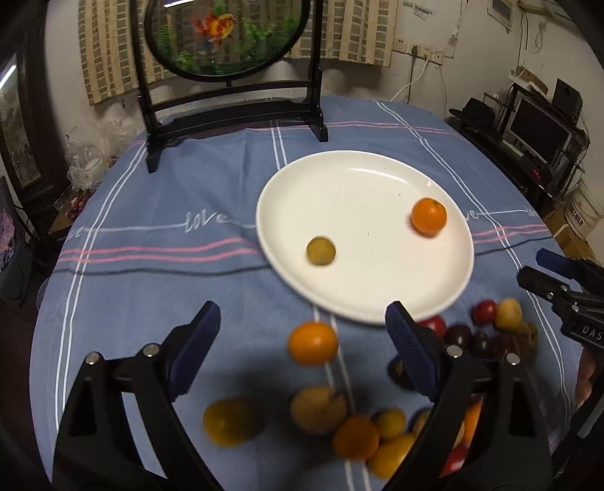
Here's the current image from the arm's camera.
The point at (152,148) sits 14.0 in from the camera.
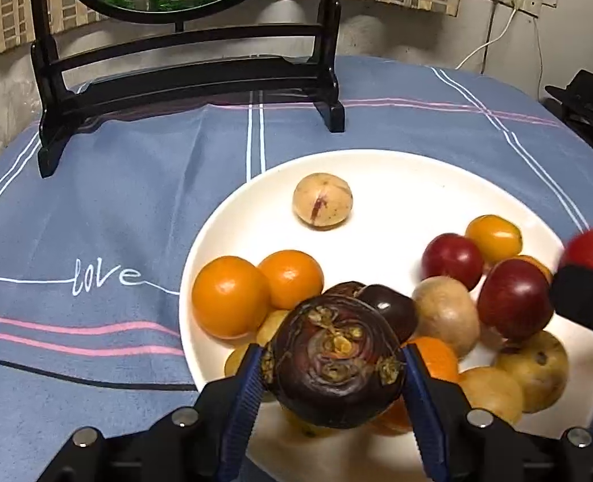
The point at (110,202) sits 10.4 in from the camera.
